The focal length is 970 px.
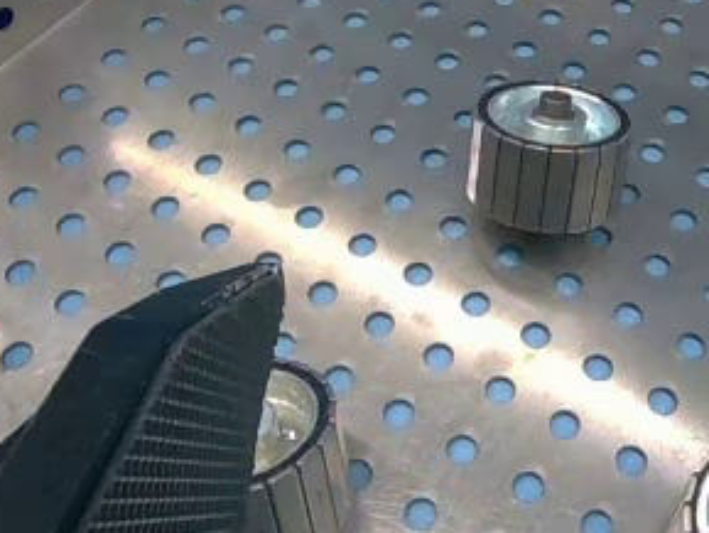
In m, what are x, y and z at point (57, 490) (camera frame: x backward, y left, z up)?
(-0.068, 0.019, -0.014)

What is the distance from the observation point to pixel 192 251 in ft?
0.801

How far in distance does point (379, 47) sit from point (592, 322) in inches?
4.19

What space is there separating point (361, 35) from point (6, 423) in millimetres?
141

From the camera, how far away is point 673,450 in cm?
20.9

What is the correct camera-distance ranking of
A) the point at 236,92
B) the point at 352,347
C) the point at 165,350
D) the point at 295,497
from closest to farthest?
the point at 165,350, the point at 295,497, the point at 352,347, the point at 236,92

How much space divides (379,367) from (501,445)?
1.30 inches

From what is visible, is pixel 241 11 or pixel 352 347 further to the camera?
pixel 241 11

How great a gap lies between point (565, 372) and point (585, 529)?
0.117ft

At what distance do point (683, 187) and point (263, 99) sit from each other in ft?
0.382

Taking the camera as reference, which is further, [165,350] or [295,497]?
[295,497]

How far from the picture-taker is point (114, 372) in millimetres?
78

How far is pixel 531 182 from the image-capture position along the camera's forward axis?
0.221 m

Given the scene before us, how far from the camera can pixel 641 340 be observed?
8.84 inches

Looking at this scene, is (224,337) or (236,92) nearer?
(224,337)

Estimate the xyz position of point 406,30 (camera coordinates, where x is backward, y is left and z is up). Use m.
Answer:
(-0.287, -0.015, 0.070)

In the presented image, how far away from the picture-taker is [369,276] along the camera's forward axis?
0.783 feet

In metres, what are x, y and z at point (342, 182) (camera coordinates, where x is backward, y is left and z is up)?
(-0.257, 0.003, 0.022)

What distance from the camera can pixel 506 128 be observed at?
222 mm

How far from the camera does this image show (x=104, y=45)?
28.7cm

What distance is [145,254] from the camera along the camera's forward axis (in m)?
0.244

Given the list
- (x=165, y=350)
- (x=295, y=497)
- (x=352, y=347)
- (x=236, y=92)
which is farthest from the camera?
(x=236, y=92)

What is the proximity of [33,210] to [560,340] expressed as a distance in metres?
0.133
